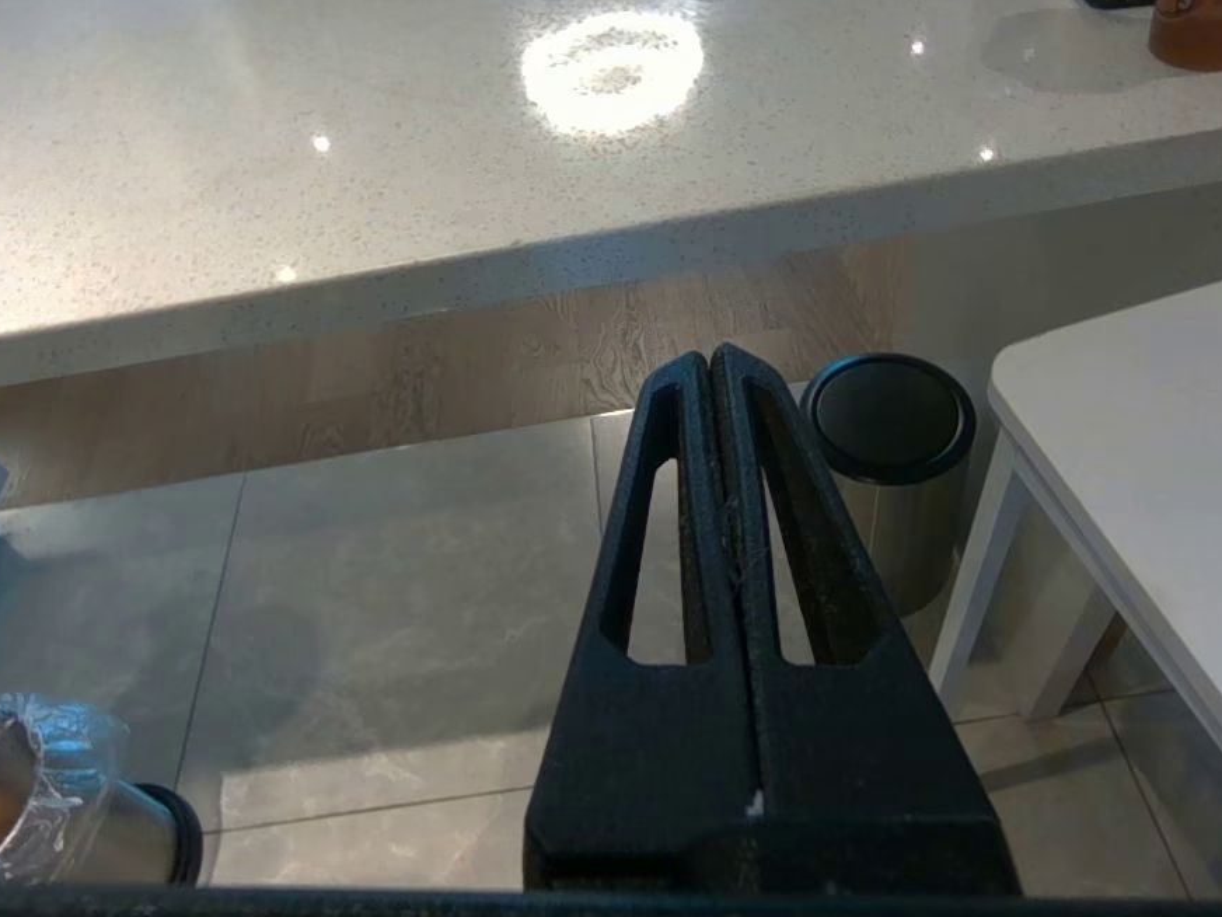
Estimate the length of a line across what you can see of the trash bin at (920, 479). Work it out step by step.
Actual size ≈ 26.7 cm
Endpoints: (863, 355), (952, 548)
Apparent size = √((952 - 863)² + (548 - 355)²) = 213 px
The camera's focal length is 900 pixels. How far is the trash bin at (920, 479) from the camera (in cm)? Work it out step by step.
Depth = focal length · actual size / apparent size = 900 · 26.7 / 213 = 112.8 cm
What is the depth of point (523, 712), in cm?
116.7
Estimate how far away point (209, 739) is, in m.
1.199
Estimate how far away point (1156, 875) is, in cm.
97.0
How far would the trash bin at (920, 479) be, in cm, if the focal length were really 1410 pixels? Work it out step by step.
Depth = focal length · actual size / apparent size = 1410 · 26.7 / 213 = 176.7 cm
